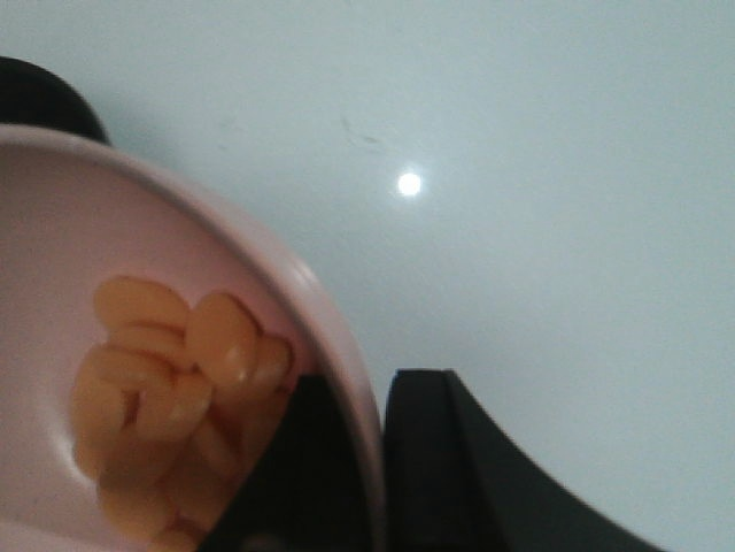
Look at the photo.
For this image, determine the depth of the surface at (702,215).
31.4 centimetres
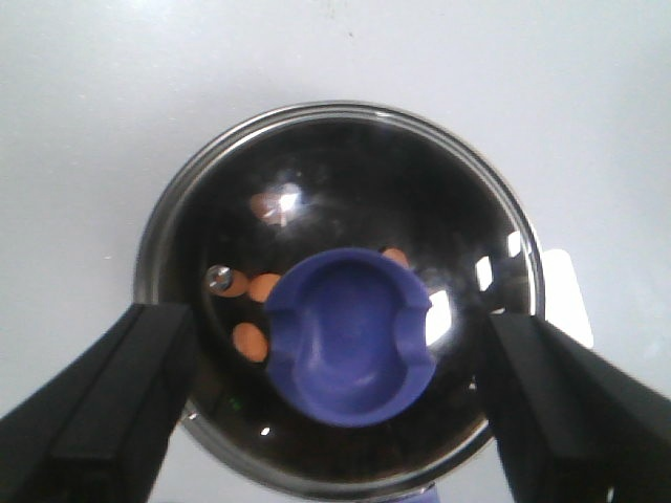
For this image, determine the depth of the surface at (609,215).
31.4 centimetres
